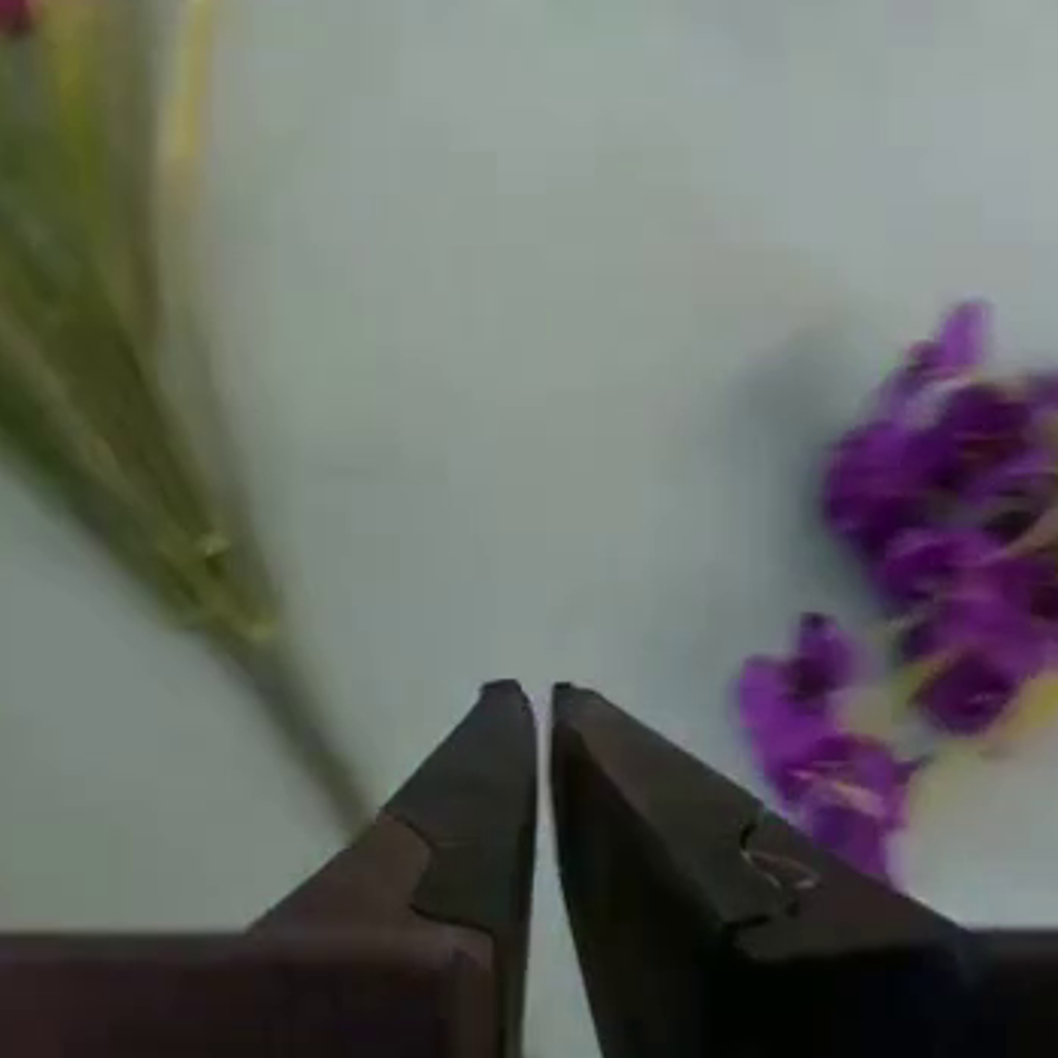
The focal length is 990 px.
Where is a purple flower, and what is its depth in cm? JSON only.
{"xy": [789, 686], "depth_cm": 24.3}
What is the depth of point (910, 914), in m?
0.059
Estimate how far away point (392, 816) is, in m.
0.073
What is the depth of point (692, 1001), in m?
0.062
